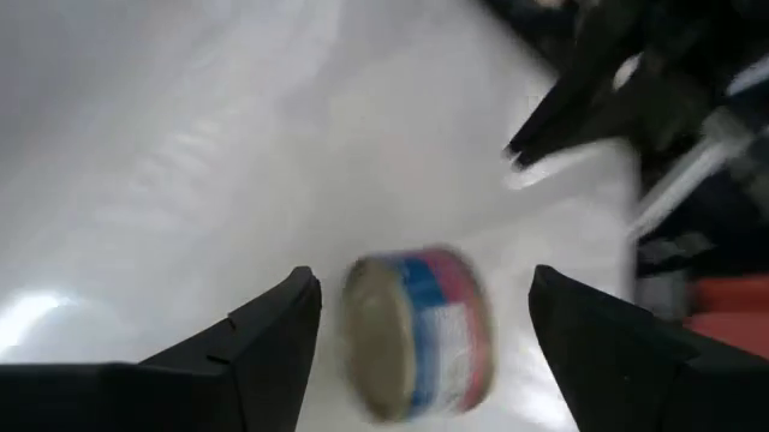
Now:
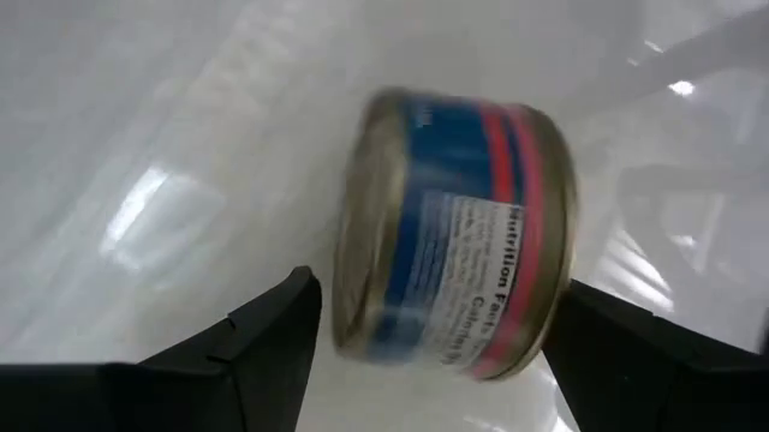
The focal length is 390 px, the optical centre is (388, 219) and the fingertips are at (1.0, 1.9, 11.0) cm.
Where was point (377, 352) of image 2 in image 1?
[412, 410]
